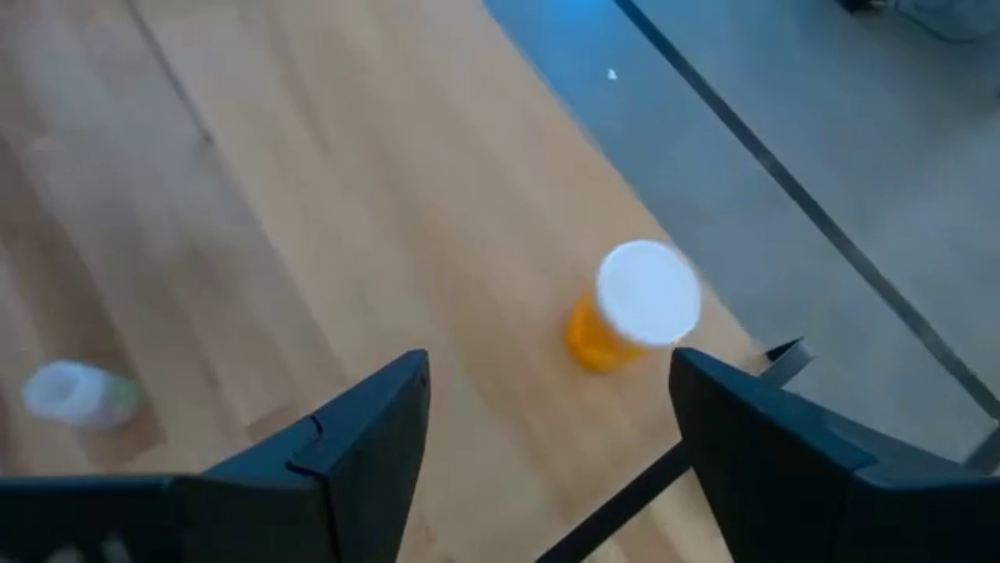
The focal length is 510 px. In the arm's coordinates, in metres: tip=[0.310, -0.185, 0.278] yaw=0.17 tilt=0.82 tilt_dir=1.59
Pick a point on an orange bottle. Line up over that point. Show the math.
Orange bottle: at (635, 305)
Going straight down, the gripper lands at: (484, 452)
Error right in the picture ≈ 0.052 m
Error up in the picture ≈ 0.050 m
Picture right, in the arm's axes = (cos(yaw), sin(yaw)) = (cos(0.17), sin(0.17)) = (0.986, 0.169)
Picture up, in the arm's axes = (-sin(yaw), cos(yaw)) = (-0.169, 0.986)
Move = error right * picture right + error up * picture up = 0.052 * (0.986, 0.169) + 0.050 * (-0.169, 0.986) = (0.043, 0.058) m
New position = tip + move = (0.310, -0.185) + (0.043, 0.058) = (0.353, -0.127) m
Distance to move = sqrt(0.043^2 + 0.058^2) = 0.072 m
Lined up already (within 0.02 m)? 0.072 >= 0.02, so no
